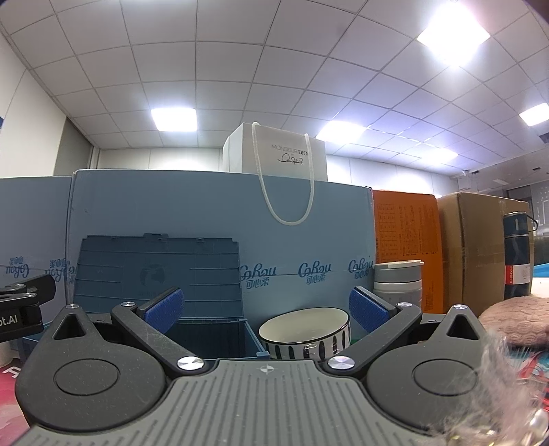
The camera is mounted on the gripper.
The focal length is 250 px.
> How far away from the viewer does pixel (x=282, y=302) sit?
33.8 cm
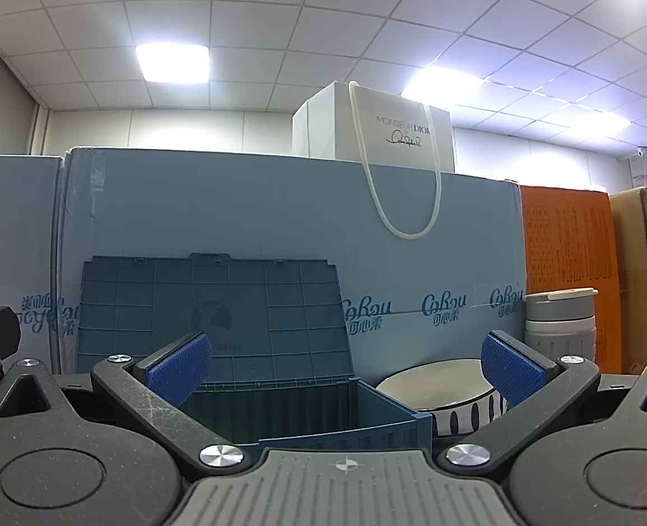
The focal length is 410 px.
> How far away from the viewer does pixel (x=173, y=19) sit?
235.9 cm
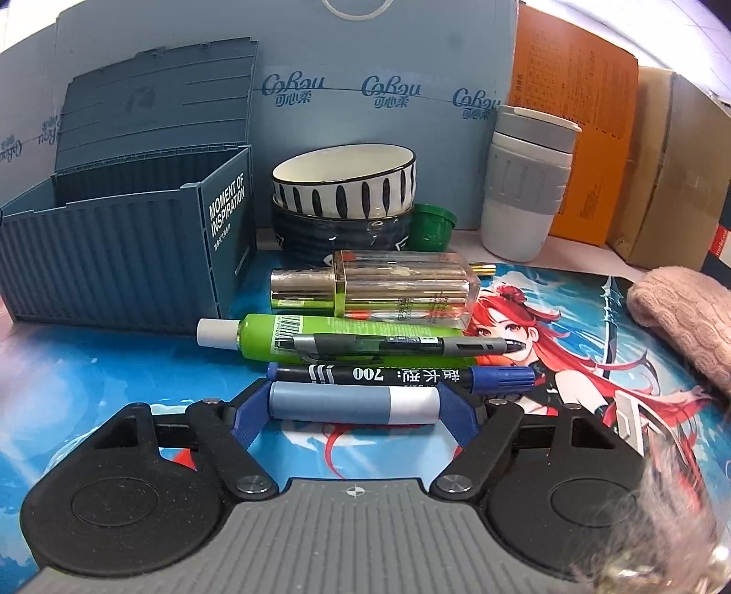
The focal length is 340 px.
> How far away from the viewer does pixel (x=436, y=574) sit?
3.6 cm
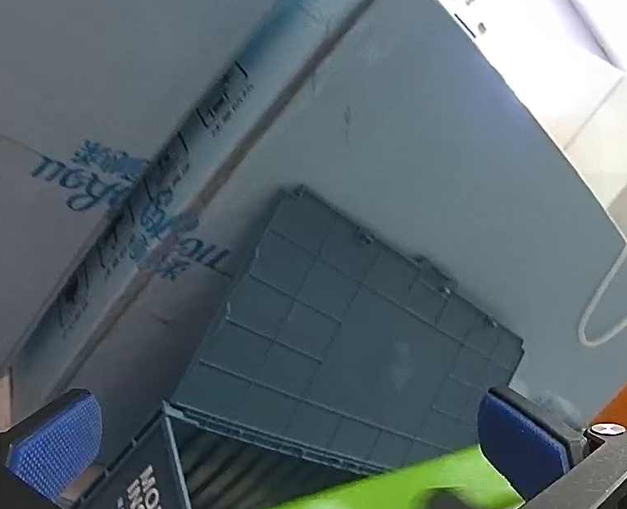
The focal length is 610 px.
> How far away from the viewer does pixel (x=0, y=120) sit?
19.8 cm
